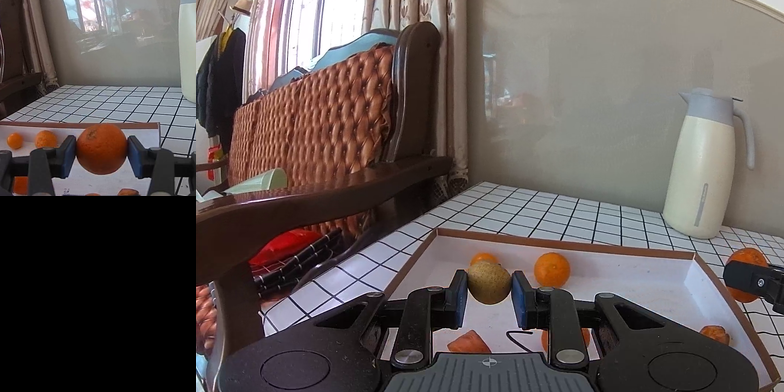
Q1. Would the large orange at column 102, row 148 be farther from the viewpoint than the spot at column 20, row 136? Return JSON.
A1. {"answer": false}

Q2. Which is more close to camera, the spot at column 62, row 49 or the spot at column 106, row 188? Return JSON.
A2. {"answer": "spot at column 106, row 188"}

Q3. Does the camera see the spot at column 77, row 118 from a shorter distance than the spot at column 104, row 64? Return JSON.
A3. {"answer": true}

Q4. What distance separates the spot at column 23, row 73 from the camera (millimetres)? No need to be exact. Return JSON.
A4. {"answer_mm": 711}

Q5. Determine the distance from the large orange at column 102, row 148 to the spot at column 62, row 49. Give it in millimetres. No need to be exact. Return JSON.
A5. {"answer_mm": 663}

